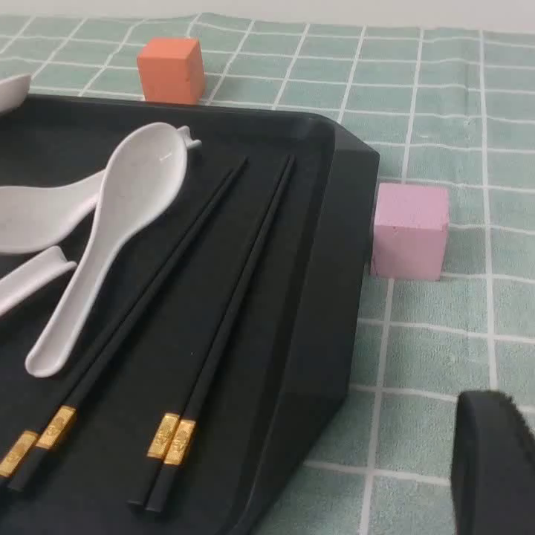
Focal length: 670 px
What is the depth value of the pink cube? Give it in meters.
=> 0.317 m
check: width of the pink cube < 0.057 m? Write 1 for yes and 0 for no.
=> 1
